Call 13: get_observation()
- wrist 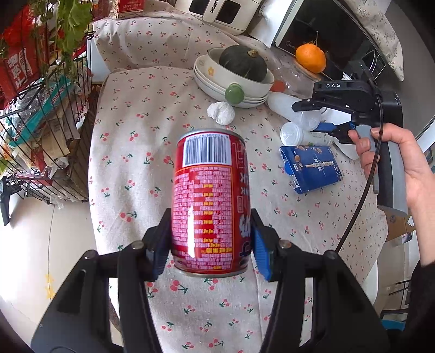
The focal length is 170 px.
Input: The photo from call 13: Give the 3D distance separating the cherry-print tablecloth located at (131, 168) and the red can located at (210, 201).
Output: About 14.6 cm apart.
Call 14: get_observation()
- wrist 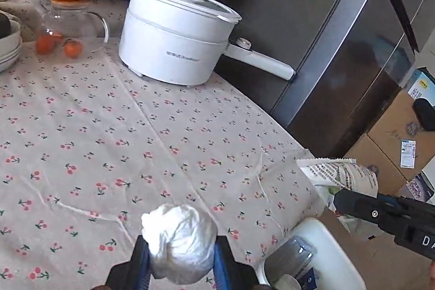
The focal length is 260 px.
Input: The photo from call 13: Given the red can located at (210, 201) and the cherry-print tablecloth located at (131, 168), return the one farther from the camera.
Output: I think the cherry-print tablecloth.
